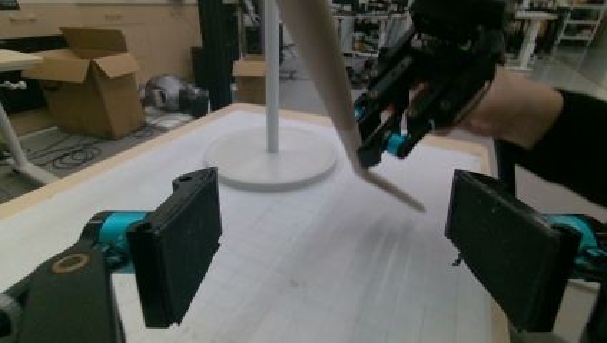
Operator: With the spot at pixel (x=126, y=105) as zero, what's the depth of the spot at pixel (x=574, y=47), in m?
Robot: 2.58
Operator: Need depth of the spot at pixel (x=2, y=120) from the camera. Give it in m.
Robot: 1.45
Operator: Ranking the spot at pixel (x=377, y=229) and the spot at pixel (x=85, y=132) by distance from the camera, which comes out farther?
Robot: spot at pixel (x=85, y=132)
Operator: Give the depth of the spot at pixel (x=126, y=35) relative to the camera. Give it in m.
Robot: 2.55
